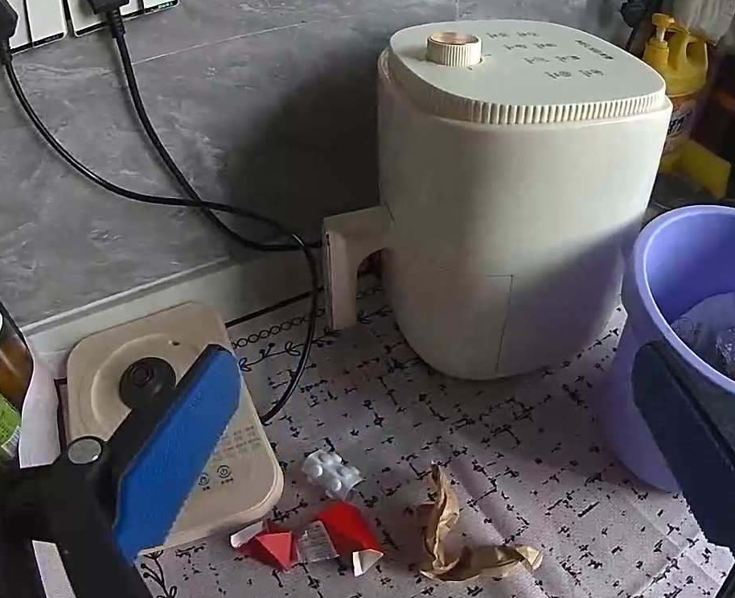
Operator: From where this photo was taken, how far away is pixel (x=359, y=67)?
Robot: About 41.3 centimeters
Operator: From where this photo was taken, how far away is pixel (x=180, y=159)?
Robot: About 39.6 centimeters
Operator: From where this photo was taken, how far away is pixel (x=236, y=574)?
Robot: About 32.0 centimeters
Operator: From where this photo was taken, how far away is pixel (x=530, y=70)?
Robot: About 28.7 centimeters
